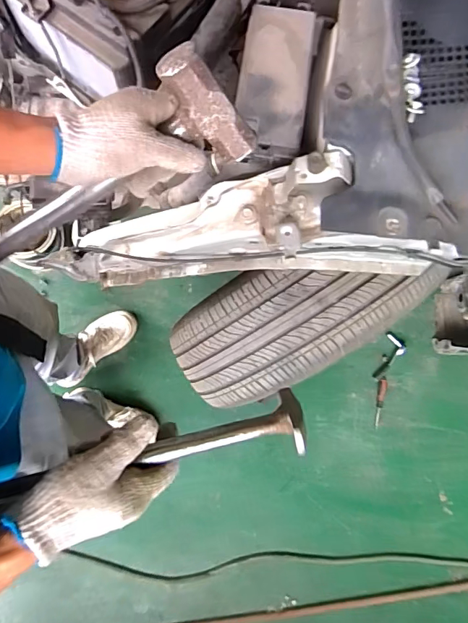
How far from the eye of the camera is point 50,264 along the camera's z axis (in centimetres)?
63.9

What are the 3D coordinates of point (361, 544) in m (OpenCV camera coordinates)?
(0.356, 0.647, 1.256)

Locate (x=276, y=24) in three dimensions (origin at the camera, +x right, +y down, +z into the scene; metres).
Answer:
(0.051, -0.342, 0.510)

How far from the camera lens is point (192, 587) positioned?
123.0 cm

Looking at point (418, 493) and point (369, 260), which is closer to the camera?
point (369, 260)

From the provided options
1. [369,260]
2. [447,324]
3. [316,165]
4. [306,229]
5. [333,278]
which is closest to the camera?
[316,165]

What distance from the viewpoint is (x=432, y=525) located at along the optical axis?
49.40 inches

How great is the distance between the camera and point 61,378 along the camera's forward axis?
1.120 metres

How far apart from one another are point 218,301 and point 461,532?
102.0 centimetres

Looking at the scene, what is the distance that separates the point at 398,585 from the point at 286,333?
3.067 ft

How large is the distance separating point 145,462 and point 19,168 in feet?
0.922

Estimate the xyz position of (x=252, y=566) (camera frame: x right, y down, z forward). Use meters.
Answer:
(0.053, 0.701, 1.255)

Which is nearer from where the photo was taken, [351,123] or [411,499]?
[351,123]

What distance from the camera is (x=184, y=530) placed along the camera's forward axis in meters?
1.261

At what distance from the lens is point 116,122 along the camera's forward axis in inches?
14.59

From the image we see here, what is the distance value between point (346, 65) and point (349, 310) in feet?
1.223

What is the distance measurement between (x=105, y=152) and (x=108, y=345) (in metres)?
0.956

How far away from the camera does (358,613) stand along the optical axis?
1.240 metres

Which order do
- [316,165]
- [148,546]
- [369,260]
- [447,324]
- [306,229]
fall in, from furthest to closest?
[148,546] > [447,324] > [369,260] > [306,229] > [316,165]

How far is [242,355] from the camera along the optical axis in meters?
0.779

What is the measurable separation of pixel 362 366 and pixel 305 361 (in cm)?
65.9

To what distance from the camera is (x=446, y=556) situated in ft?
4.033

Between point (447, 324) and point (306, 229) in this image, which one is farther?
point (447, 324)
